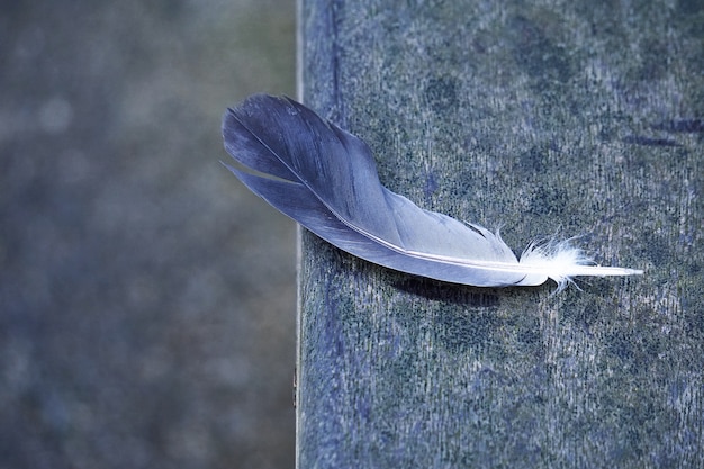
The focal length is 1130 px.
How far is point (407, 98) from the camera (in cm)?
35.3
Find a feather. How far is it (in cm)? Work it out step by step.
Position in the image: (371, 209)
Edge pixels: (223, 132), (638, 273)
Apparent size = √((638 − 223)² + (273 − 132)²) = 438 px
Physical size ≈ 12.5 cm
Distance from the camera = focal length × physical size ÷ apparent size = 1130 × 12.5 ÷ 438 = 32.2 cm
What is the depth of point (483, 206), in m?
0.328
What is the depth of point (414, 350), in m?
0.302
